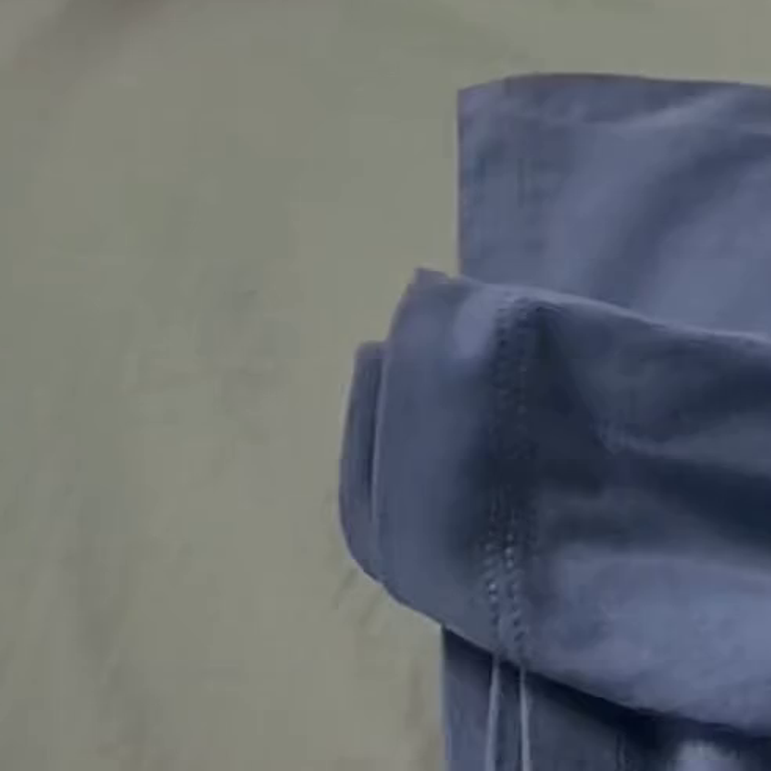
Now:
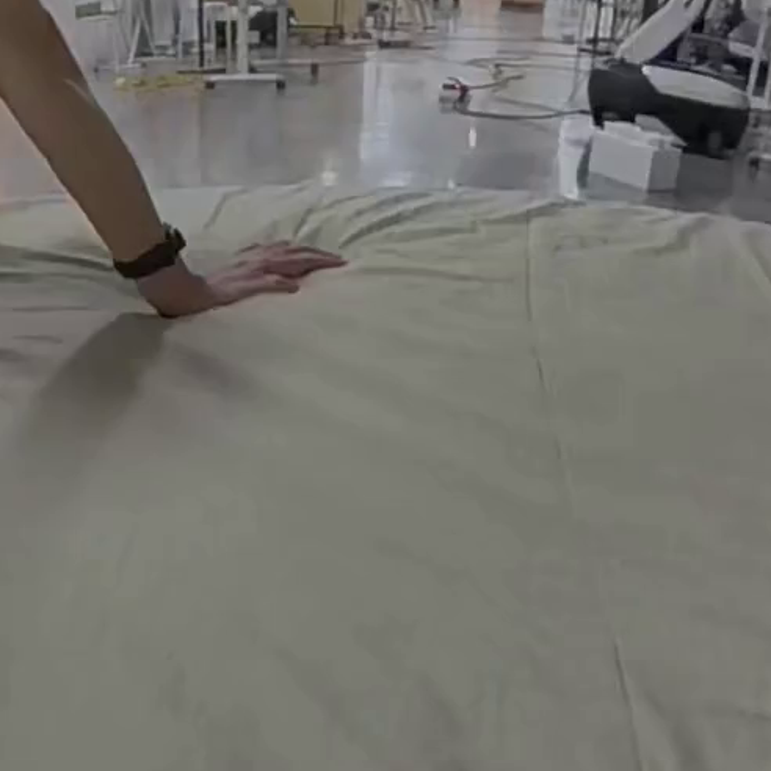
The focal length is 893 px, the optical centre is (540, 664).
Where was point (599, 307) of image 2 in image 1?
out of view
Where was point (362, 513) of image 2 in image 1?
[469, 31]
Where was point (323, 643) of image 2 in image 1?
[394, 151]
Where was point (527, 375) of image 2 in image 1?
out of view
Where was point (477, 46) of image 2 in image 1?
out of view
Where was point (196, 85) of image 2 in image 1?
out of view
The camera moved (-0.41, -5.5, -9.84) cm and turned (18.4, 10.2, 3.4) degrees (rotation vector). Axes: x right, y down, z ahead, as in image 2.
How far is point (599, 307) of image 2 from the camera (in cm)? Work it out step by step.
In image 1: out of view, so can't triangulate
Depth ≈ 63.6 cm
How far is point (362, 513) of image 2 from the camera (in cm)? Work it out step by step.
In image 1: (469, 31)
Lens distortion: too large to triangulate
Depth ≈ 40.7 cm
